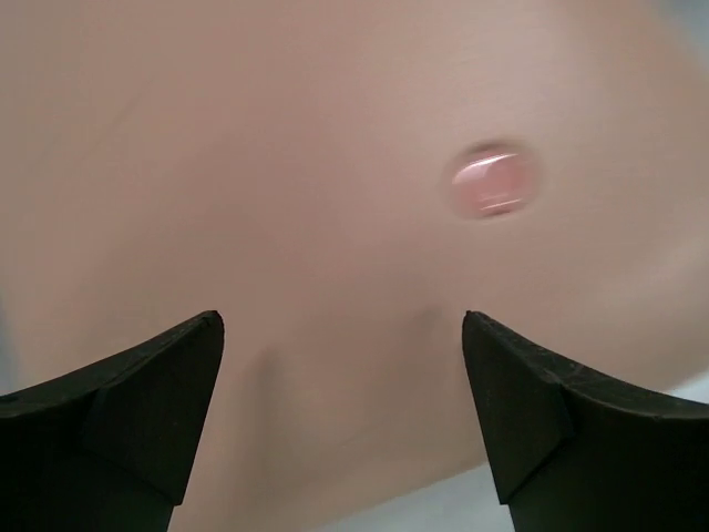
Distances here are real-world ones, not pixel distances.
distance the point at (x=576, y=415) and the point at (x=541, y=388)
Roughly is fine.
13 mm

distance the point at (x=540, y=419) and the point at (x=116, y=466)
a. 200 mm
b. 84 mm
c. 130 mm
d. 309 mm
b

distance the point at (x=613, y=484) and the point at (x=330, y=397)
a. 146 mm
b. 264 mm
a

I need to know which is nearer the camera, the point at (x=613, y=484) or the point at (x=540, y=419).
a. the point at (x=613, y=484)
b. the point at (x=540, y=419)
a

